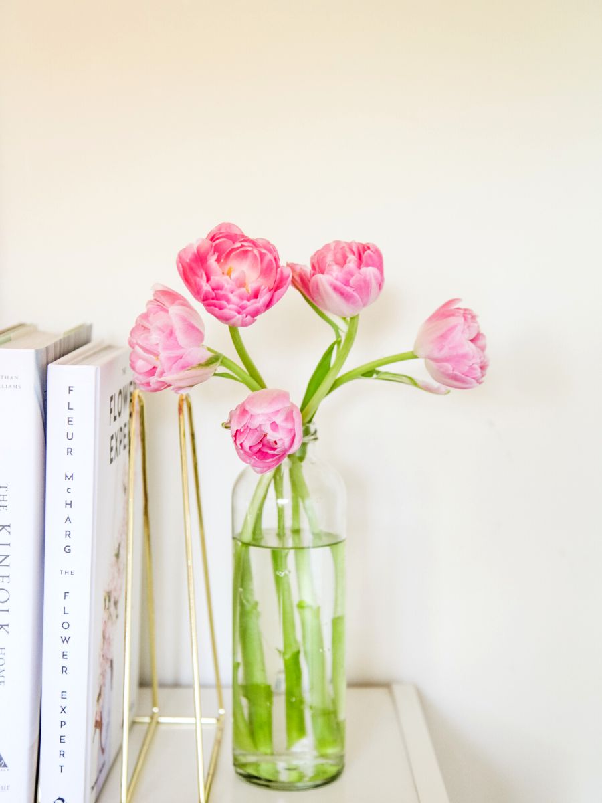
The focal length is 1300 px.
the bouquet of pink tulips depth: 80.7 centimeters
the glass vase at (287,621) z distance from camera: 89.2 centimeters
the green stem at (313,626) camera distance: 89.6 centimeters
